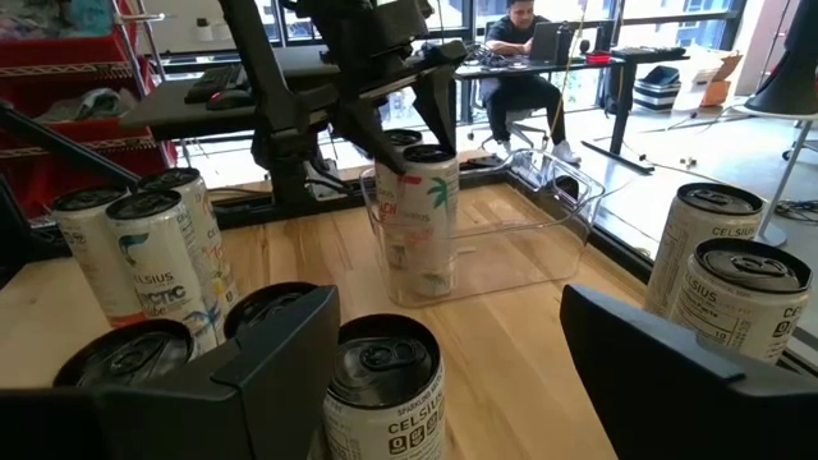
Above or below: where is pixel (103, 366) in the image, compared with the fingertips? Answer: Below.
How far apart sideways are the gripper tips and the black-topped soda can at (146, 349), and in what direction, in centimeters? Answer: Left: 13.8 cm.
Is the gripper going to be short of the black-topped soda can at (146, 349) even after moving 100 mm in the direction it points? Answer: No.
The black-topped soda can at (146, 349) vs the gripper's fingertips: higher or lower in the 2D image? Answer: Lower.
